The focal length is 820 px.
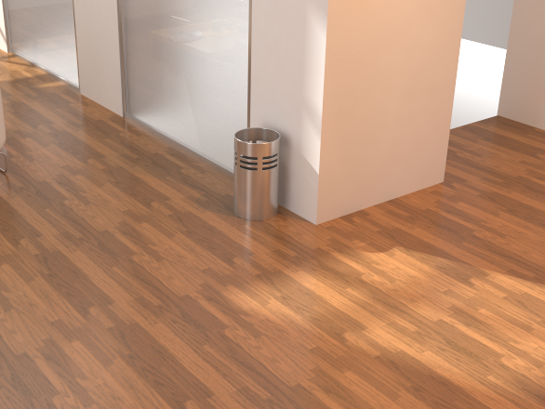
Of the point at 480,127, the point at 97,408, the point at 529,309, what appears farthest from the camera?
the point at 480,127

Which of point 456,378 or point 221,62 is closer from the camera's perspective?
point 456,378

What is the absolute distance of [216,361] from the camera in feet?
11.0

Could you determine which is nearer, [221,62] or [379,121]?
[379,121]

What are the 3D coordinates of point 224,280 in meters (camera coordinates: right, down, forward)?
(-0.23, 0.36, 3.93)

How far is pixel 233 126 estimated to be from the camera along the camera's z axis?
4911 millimetres

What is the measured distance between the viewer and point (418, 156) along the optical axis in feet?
15.8

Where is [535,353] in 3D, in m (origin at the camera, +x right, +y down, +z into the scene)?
(1.06, 0.61, 3.49)

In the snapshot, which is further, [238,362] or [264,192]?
[264,192]

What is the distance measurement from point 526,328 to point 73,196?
2547 mm

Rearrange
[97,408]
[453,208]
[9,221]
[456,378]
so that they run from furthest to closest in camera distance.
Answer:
1. [453,208]
2. [9,221]
3. [456,378]
4. [97,408]

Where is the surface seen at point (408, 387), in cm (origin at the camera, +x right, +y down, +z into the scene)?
(52, 70, 325)

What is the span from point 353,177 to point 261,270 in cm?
85

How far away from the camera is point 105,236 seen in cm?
429

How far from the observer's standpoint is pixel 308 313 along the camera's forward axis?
3.69 metres

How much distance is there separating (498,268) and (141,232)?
1798mm

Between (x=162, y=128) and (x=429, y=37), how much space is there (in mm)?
1963

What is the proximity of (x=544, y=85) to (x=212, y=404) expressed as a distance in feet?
12.3

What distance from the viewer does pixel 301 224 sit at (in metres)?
4.49

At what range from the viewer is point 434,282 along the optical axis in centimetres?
398

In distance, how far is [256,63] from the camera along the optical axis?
4.55 metres

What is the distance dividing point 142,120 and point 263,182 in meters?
1.70

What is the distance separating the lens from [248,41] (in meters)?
4.57
